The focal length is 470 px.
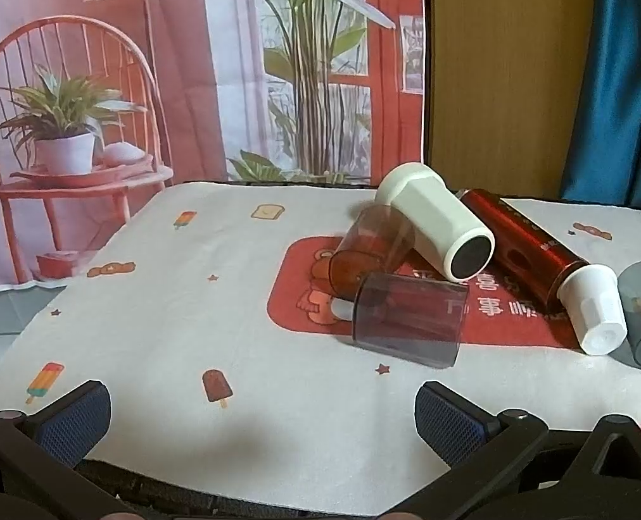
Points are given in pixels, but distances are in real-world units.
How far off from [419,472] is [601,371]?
8.20 inches

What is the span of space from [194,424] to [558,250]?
0.378 meters

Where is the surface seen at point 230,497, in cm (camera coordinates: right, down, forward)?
(-5.8, 16.2, 29.0)

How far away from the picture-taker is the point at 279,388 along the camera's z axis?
0.377 meters

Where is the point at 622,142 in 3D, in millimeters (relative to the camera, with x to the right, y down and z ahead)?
(460, -177, 594)

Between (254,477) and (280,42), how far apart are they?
2.318 ft

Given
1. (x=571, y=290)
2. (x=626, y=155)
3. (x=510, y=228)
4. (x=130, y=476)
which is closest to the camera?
(x=130, y=476)

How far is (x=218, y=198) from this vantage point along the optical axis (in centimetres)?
68.2

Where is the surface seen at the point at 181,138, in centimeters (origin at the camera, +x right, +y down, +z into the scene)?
(-26.2, -23.4, 86.0)

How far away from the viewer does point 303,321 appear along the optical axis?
1.470 feet

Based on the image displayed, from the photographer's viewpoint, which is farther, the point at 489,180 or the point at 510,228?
the point at 489,180

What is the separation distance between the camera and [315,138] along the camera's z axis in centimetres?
86.7

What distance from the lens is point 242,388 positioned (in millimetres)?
376

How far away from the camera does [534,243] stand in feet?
1.513

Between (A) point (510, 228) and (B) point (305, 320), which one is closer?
(B) point (305, 320)

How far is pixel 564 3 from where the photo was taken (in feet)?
1.826

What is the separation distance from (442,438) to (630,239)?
0.613m

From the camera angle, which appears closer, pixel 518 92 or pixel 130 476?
pixel 130 476

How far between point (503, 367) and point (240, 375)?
231mm

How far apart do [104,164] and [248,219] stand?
431mm

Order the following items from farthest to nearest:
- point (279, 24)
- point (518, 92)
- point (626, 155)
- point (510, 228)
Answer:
point (279, 24), point (518, 92), point (626, 155), point (510, 228)

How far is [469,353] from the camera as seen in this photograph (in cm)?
40.6

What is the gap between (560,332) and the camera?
1.392 ft
